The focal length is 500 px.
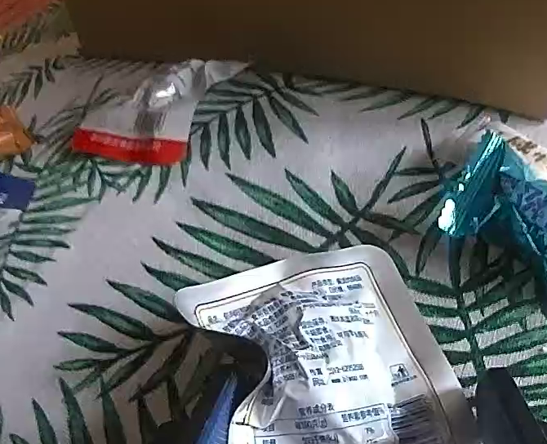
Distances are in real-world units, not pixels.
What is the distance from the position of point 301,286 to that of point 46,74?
0.949ft

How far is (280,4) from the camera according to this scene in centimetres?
22.0

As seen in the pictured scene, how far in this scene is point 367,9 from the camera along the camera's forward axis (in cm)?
19.9

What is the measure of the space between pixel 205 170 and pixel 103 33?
16.2cm

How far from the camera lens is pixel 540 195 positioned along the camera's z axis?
0.433ft

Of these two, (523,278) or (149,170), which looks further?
(149,170)

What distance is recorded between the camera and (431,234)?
0.526ft

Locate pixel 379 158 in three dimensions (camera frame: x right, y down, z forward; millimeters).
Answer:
(41, -25, 192)

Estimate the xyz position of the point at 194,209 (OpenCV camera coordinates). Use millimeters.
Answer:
(-30, -5, 191)

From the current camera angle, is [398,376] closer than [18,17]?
Yes

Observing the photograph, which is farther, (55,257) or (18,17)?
(18,17)

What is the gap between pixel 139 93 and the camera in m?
0.23

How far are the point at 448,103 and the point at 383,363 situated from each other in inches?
5.59

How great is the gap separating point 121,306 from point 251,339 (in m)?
0.06

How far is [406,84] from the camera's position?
21.9 cm

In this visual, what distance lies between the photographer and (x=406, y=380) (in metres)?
0.11

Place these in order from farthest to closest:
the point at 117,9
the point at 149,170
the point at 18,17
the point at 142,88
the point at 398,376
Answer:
the point at 18,17 → the point at 117,9 → the point at 142,88 → the point at 149,170 → the point at 398,376

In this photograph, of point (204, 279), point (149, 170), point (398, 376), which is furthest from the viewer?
point (149, 170)

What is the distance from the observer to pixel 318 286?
0.13 meters

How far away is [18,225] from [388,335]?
6.77 inches

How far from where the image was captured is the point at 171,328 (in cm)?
15.4

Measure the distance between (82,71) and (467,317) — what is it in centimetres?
28.7

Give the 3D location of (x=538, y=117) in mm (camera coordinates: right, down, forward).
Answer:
(112, -47, 192)
